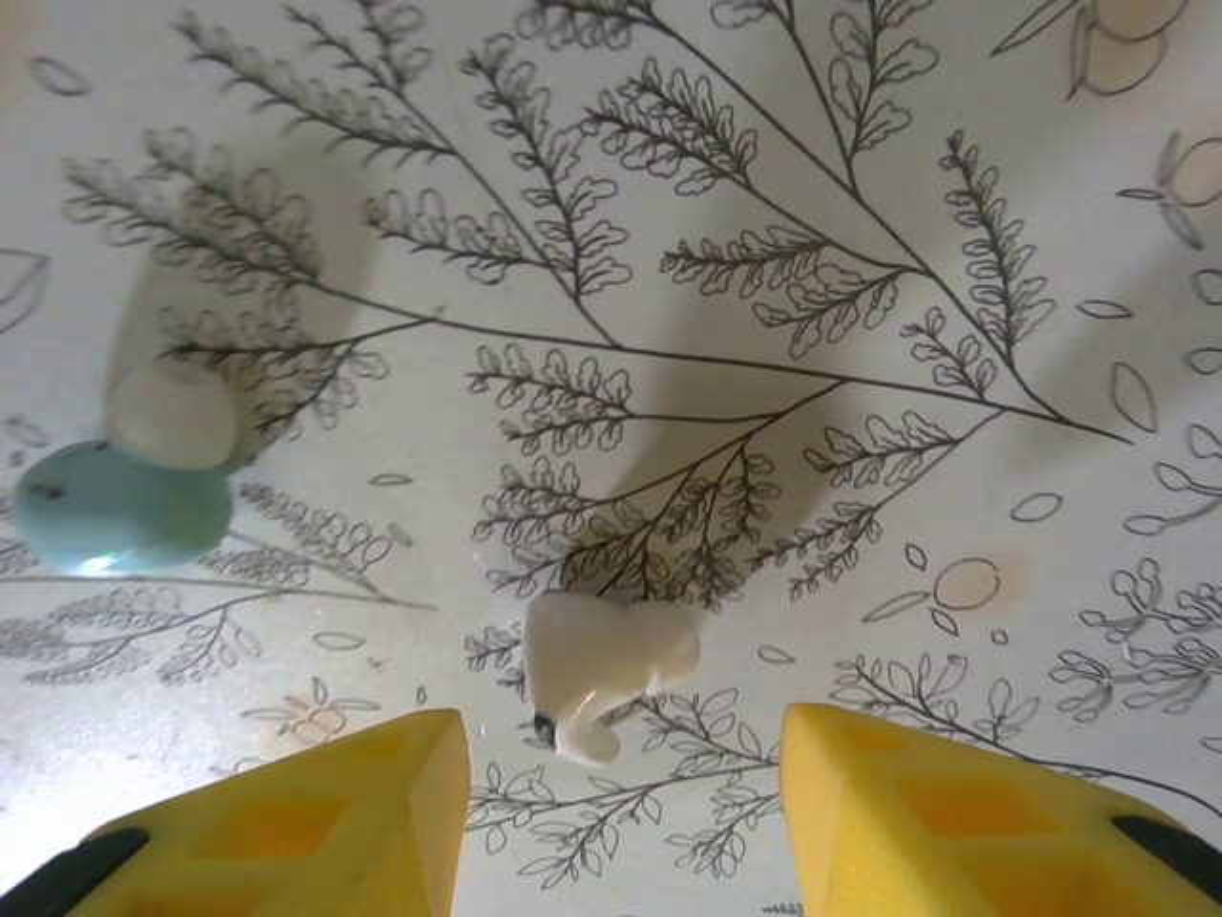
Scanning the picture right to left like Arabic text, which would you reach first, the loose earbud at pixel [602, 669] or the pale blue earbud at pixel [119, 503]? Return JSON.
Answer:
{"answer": "the loose earbud"}
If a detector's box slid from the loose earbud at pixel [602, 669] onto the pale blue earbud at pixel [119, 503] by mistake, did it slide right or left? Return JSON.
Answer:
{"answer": "left"}
